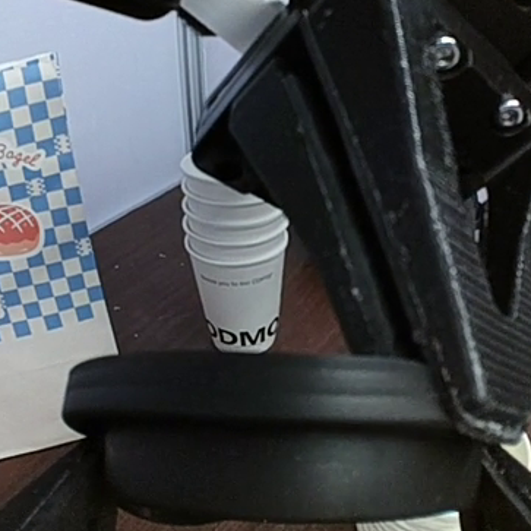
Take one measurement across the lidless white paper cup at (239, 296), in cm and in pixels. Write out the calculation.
Physical size ~ 6.8 cm
Edge pixels: (201, 295), (280, 298)
Size in pixels = sqrt((280 - 201)**2 + (298 - 295)**2) = 79 px
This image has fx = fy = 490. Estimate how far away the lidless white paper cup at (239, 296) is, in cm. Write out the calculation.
Distance from the camera = focal length * physical size / size in pixels = 490 * 6.8 / 79 = 42.2 cm
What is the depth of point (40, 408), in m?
0.320
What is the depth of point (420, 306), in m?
0.063
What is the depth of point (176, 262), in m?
0.585
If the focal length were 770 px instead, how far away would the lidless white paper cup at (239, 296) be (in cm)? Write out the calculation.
Distance from the camera = focal length * physical size / size in pixels = 770 * 6.8 / 79 = 66.3 cm
